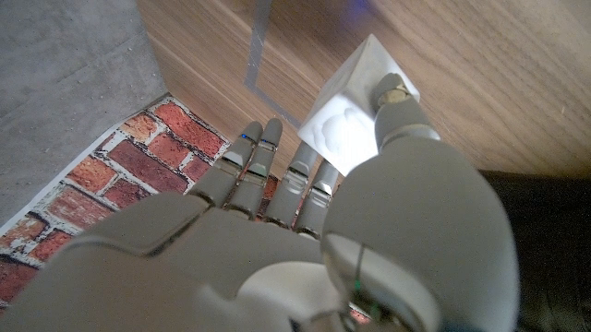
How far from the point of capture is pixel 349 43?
211mm

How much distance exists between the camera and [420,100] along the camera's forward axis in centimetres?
21.6

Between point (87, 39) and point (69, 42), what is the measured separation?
0.023 metres

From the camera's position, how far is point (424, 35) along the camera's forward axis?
17.4cm

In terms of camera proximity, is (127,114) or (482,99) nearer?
(482,99)

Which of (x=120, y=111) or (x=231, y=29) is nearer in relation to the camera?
(x=231, y=29)

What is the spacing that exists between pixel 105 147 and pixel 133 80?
15.1 cm

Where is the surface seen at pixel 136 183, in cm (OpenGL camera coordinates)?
(-39.0, -2.4, -48.9)

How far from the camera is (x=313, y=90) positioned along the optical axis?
0.280m

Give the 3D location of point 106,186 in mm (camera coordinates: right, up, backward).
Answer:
(-435, -29, -462)

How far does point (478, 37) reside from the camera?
0.517ft

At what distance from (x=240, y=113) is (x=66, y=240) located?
0.436 meters

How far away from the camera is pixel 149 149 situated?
20.05 inches

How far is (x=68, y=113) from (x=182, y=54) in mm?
217

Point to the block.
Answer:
(355, 116)

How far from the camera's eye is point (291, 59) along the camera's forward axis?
26.2 cm

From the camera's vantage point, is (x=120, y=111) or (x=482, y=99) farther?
(x=120, y=111)

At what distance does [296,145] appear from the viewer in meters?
0.402
